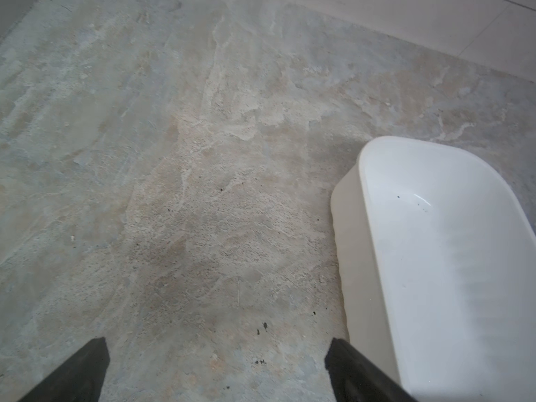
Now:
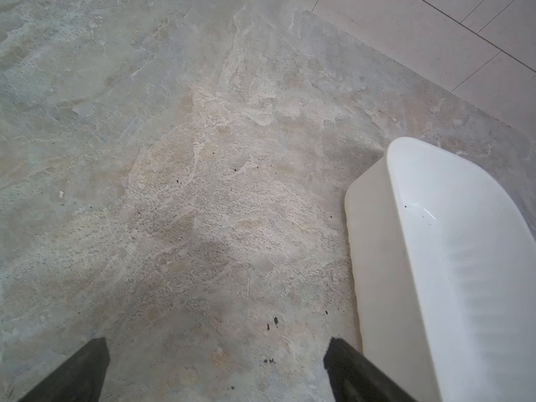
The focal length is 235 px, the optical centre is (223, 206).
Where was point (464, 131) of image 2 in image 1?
[472, 100]
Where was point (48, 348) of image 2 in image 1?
hidden
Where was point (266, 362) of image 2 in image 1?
[257, 363]
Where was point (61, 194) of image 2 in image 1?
[72, 238]
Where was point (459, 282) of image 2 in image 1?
[459, 267]
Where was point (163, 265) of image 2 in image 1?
[161, 288]
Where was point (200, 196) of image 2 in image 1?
[189, 220]
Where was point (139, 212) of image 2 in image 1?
[137, 244]
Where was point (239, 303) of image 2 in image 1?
[230, 313]
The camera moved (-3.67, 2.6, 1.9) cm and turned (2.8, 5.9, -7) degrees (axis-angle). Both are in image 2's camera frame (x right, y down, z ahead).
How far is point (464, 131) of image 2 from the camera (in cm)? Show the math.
Match in image 1: (472, 100)
Lens distortion: small, but non-square pixels can throw off triangulation
Estimated depth: about 37.7 cm
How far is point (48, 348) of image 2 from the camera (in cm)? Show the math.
Match in image 1: hidden, so can't triangulate
Estimated depth: about 13.5 cm
